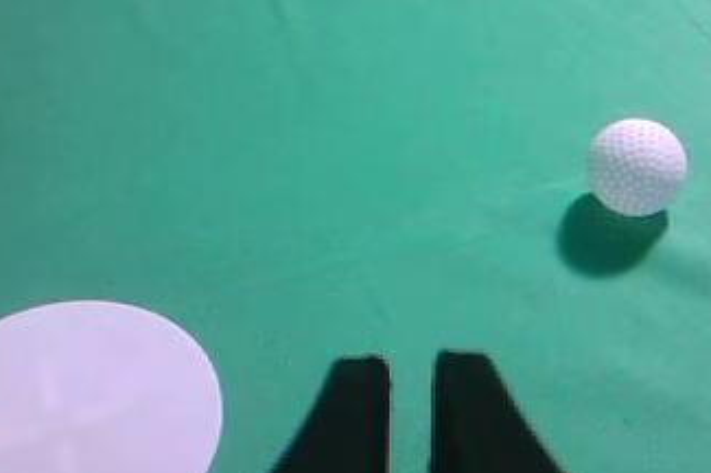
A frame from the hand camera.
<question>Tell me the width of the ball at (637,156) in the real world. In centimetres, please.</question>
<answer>3.8 cm</answer>
